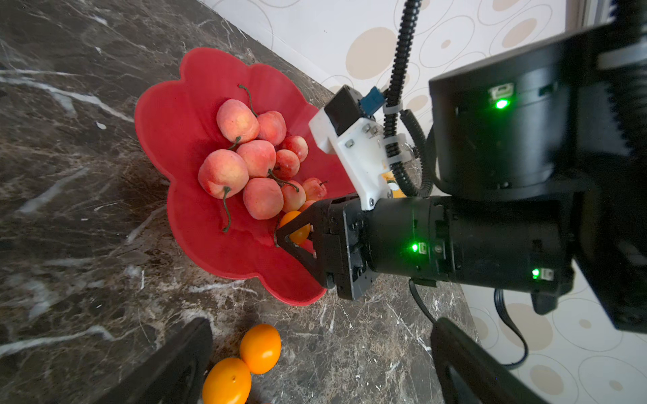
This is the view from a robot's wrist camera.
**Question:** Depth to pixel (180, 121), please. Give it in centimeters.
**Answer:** 19.3 cm

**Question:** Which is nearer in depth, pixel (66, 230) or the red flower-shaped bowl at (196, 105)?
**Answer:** pixel (66, 230)

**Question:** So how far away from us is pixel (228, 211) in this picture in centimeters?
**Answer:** 20.5 cm

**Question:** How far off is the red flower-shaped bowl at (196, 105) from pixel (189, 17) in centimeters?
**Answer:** 16.1 cm

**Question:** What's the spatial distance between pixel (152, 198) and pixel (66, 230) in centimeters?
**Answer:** 5.2 cm

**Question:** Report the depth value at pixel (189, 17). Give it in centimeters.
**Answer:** 28.4 cm

